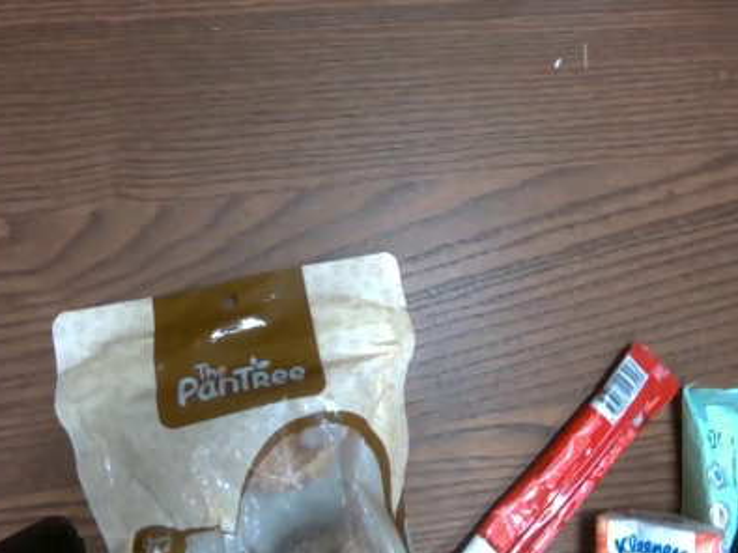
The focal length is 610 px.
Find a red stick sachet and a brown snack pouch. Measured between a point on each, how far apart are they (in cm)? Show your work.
Red stick sachet: pixel (520, 525), depth ≈ 28.6 cm
Brown snack pouch: pixel (230, 398), depth ≈ 25.3 cm
Offset in the image plane ≈ 14.2 cm
Depth offset = 28.6 - 25.3 = 3.3 cm
Straight-line distance = sqrt(offset in the image plane^2 + depth offset^2) = sqrt(14.2^2 + 3.3^2) = 14.6 cm
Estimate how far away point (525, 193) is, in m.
0.31
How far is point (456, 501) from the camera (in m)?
0.29
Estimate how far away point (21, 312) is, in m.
0.27
